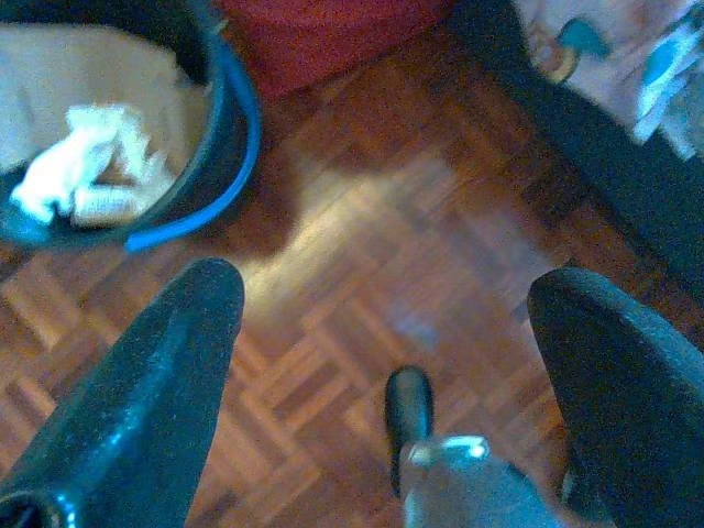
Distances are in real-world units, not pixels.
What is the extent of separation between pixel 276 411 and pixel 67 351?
1.053ft

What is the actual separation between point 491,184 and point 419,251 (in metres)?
0.144

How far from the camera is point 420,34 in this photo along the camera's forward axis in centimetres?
66.4

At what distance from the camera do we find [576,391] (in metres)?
0.084

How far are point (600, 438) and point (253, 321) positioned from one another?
60.9cm

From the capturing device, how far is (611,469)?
7.3 centimetres

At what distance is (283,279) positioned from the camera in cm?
65.3

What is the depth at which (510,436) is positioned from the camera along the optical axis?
0.639 metres

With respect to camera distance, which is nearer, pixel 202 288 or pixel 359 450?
pixel 202 288

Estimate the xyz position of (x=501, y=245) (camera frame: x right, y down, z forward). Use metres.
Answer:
(0.208, -0.025, 0.650)

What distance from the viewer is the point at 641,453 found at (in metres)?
0.065

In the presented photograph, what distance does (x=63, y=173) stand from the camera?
47.5 centimetres

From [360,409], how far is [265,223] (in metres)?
0.302

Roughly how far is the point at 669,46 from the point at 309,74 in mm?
425

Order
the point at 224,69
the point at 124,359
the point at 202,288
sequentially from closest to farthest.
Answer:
the point at 124,359, the point at 202,288, the point at 224,69

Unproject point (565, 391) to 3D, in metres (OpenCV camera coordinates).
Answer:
(0.041, 0.025, 0.088)

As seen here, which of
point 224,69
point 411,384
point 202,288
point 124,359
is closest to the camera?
point 124,359

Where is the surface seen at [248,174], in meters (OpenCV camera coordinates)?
(-0.114, -0.092, 0.463)

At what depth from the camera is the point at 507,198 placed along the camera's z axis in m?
0.655

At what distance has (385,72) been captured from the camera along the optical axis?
0.662m

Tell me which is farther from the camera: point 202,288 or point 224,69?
point 224,69

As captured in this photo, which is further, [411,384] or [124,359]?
[411,384]

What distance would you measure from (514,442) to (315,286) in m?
0.364
